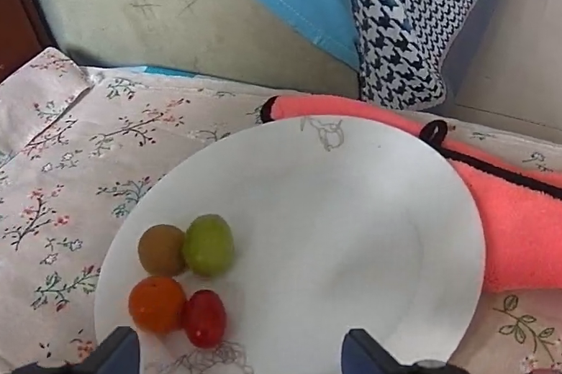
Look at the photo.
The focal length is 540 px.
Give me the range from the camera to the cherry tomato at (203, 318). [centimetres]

25.5 centimetres

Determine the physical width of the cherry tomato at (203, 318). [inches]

0.9 inches

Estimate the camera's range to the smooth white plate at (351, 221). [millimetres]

288 millimetres

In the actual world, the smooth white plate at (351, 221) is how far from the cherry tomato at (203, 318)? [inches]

3.8 inches

